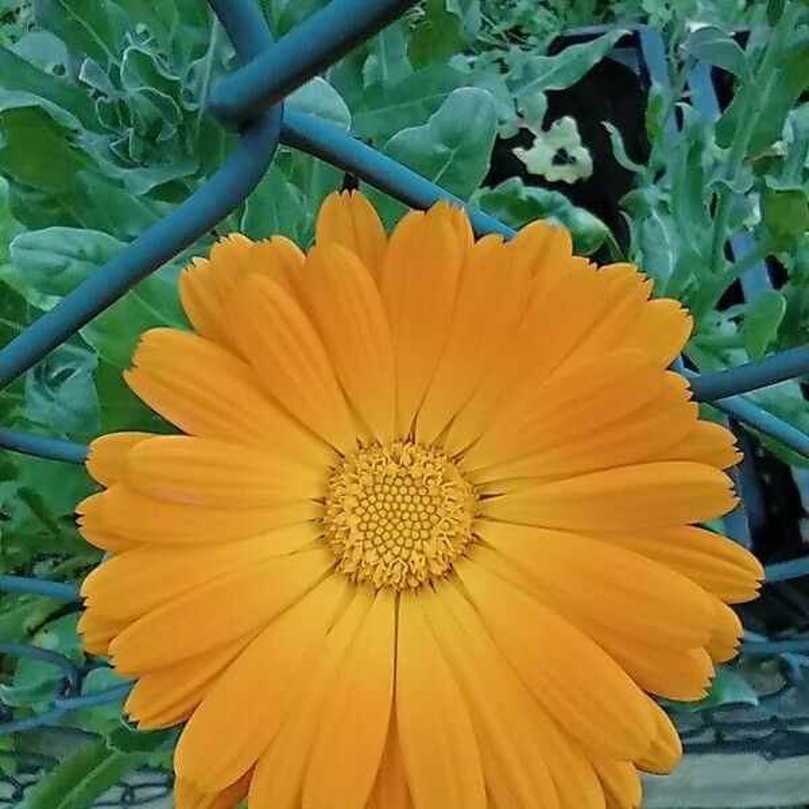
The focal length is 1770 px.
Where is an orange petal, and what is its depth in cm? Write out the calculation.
Position in the image: (185, 517)
Edge pixels: (77, 508), (320, 514)
Span in pixels = √((320 − 77)² + (514 − 508)²) = 243 px
Actual span ≈ 2.5 cm
Depth = focal length × actual span ÷ span in pixels = 1770 × 2.5 ÷ 243 = 18.2 cm
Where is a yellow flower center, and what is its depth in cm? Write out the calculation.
Position in the image: (398, 514)
Edge pixels: (326, 540), (472, 488)
Span in pixels = √((472 − 326)² + (540 − 488)²) = 155 px
Actual span ≈ 1.9 cm
Depth = focal length × actual span ÷ span in pixels = 1770 × 1.9 ÷ 155 = 21.7 cm
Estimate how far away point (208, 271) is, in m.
0.18
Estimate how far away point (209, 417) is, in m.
0.18
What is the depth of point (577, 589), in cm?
19.0
